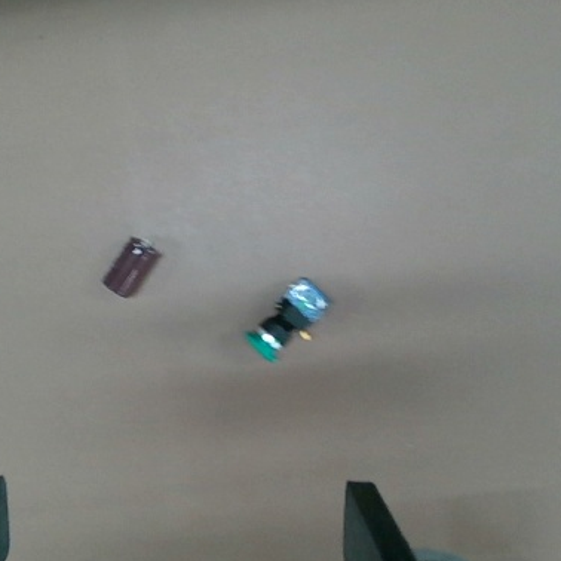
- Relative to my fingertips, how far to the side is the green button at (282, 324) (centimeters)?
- I'd say 7.2 cm right.
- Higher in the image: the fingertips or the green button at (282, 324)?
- The green button at (282, 324) is higher in the image.
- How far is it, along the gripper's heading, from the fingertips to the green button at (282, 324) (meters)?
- Still 0.355 m.
